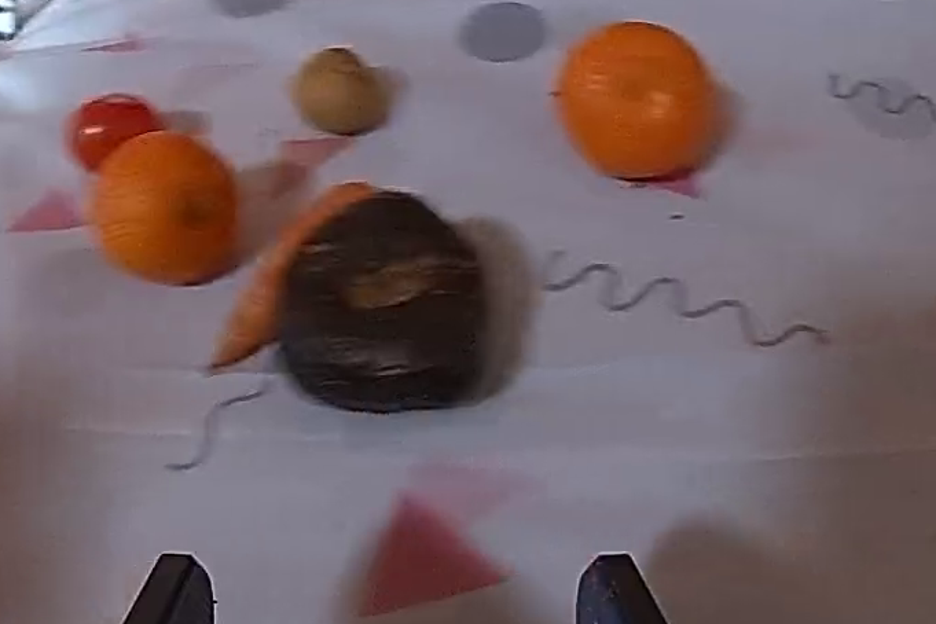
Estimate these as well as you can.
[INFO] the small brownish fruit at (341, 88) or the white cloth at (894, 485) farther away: small brownish fruit
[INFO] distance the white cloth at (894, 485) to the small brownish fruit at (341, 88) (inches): 7.0
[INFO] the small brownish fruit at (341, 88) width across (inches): 1.2
